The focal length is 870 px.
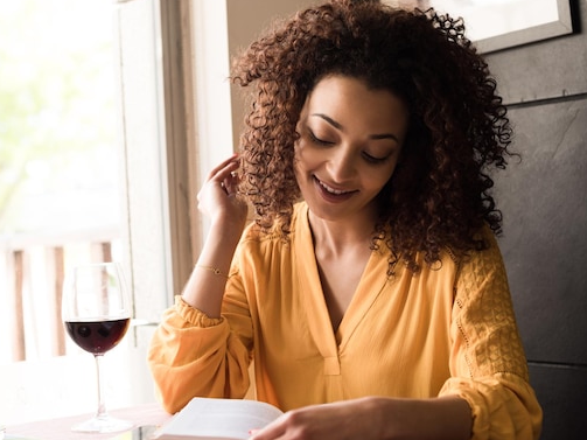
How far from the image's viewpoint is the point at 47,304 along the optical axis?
7.17ft

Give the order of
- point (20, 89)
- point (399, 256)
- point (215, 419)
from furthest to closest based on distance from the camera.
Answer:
point (20, 89), point (399, 256), point (215, 419)

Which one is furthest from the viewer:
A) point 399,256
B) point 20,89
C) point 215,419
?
point 20,89

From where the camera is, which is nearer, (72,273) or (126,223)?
(72,273)

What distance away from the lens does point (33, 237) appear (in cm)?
216

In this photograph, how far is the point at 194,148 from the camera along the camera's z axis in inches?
93.1

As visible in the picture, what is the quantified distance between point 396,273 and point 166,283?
0.94 meters

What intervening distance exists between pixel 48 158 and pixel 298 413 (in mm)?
1289

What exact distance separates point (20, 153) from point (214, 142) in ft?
1.61

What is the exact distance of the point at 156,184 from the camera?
2.36 meters

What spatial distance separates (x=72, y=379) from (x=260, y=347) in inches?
27.8

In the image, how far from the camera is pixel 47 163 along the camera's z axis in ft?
7.13

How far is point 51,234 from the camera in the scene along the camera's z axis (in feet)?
7.23

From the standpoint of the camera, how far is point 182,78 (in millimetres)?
2371

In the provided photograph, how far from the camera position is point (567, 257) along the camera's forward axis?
190 centimetres

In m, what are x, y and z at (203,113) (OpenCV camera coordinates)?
(-0.24, -0.28, 2.34)

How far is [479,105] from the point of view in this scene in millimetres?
1643

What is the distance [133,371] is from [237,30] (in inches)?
36.9

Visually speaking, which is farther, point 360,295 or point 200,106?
point 200,106

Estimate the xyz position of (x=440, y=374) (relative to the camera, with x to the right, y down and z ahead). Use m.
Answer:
(0.26, 0.27, 1.55)

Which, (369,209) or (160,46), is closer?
(369,209)

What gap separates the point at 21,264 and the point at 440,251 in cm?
109

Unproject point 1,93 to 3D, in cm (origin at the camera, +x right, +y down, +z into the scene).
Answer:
(-70, -30, 209)
